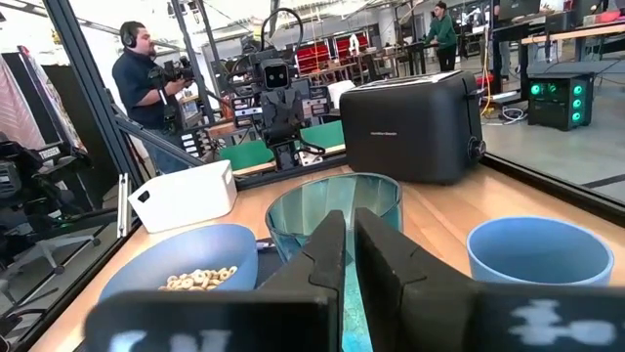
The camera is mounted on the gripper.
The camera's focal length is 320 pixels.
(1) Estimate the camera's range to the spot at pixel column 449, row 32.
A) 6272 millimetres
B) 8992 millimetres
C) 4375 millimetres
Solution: C)
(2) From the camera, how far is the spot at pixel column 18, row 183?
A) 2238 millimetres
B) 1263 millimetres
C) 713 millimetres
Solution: C)
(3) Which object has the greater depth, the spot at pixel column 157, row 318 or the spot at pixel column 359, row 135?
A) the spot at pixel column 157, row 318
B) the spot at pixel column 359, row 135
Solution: B)
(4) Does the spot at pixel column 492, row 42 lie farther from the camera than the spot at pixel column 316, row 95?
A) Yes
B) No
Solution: A)
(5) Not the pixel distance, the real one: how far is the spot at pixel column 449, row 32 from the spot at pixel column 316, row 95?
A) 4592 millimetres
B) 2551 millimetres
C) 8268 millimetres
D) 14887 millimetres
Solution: A)
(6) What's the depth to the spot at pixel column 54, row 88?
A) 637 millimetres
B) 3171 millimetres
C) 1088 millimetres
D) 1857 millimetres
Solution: B)
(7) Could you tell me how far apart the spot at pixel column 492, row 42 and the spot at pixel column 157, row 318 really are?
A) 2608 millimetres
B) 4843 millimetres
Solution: B)
